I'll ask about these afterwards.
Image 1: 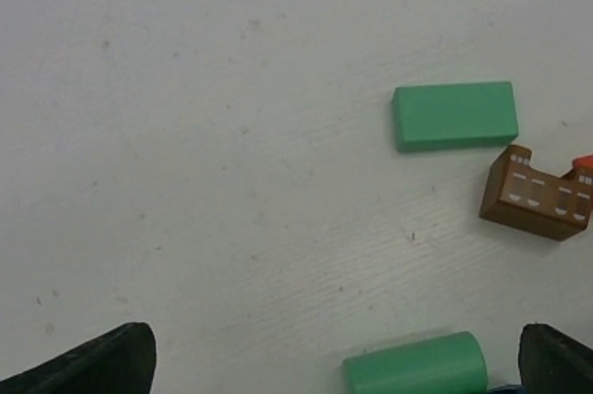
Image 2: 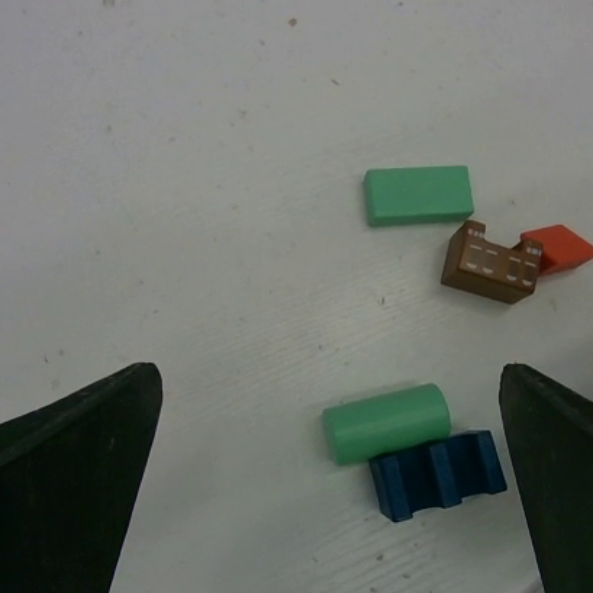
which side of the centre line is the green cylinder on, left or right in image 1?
right
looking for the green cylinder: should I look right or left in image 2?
right
